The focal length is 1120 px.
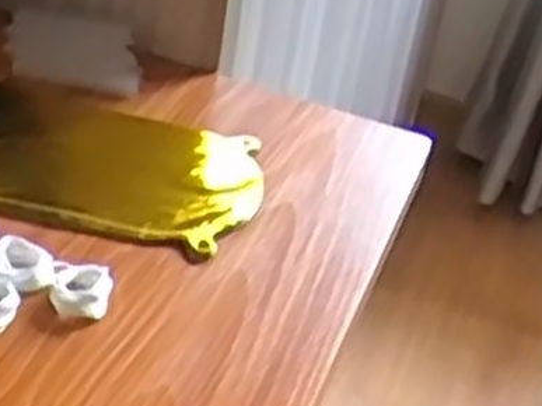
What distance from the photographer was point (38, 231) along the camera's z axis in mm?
549

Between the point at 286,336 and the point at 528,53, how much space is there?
1.471 meters

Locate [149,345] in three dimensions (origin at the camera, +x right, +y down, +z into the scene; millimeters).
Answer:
(-55, 64, 504)

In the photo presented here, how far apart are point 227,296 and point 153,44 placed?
246mm

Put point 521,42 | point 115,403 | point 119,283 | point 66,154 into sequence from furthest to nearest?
point 521,42, point 66,154, point 119,283, point 115,403

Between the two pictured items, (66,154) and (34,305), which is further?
(66,154)

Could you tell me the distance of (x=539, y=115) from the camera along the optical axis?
1890mm

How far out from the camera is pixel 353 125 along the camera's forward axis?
680mm

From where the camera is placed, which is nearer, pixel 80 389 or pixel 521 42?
pixel 80 389

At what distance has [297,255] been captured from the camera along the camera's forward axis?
0.574 metres

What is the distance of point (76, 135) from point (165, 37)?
107mm

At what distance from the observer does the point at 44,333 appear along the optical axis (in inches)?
19.57

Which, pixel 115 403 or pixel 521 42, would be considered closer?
pixel 115 403

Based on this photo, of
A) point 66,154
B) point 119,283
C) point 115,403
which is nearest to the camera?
point 115,403

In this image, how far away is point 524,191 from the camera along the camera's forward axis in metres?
1.957

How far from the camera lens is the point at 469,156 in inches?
77.07

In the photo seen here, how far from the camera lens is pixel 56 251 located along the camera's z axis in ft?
1.766

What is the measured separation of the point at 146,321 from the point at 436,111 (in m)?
1.496

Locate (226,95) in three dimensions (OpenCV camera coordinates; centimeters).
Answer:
(-2.8, -6.8, 70.2)

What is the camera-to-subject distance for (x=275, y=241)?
578mm

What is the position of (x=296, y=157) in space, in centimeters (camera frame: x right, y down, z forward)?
(1.4, -2.6, 62.7)

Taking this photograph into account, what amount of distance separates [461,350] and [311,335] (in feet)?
3.219

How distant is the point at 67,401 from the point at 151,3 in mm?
324
